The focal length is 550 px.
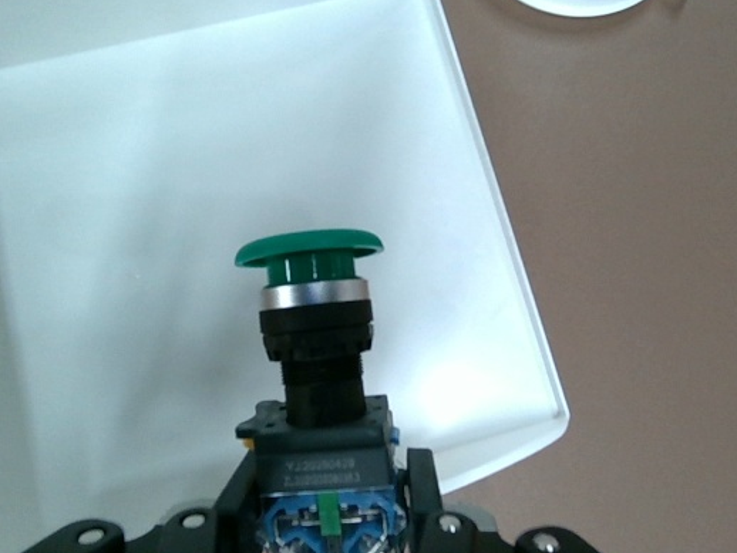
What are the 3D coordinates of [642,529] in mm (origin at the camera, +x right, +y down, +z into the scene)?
(146, 135, 287)

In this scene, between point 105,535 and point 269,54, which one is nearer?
point 105,535

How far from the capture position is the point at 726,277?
0.307 m

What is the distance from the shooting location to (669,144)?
0.319 metres

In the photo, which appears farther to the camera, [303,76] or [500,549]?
[303,76]

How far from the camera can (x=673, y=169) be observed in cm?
31.7

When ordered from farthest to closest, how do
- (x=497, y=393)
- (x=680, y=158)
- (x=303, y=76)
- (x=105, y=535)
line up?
(x=680, y=158), (x=303, y=76), (x=497, y=393), (x=105, y=535)

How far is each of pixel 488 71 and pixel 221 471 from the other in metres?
0.261

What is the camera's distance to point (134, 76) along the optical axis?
0.969 feet

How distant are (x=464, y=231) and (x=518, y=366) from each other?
0.246ft

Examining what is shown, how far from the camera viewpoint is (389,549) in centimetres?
12.8

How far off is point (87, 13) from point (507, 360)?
271 mm

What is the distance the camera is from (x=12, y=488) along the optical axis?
10.44 inches

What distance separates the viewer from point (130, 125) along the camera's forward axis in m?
0.292

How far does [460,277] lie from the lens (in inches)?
11.22

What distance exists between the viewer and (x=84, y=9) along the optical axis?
0.884 feet

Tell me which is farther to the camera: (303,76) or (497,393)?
(303,76)

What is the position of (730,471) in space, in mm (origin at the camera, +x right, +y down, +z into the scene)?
(197, 106, 292)

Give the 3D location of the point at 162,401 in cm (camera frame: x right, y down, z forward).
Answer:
(-10.2, 6.2, 27.3)

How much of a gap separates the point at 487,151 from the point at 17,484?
0.965 ft

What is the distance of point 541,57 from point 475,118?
0.070 meters

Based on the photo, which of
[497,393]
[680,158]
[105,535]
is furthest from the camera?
[680,158]

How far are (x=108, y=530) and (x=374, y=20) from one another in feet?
0.911
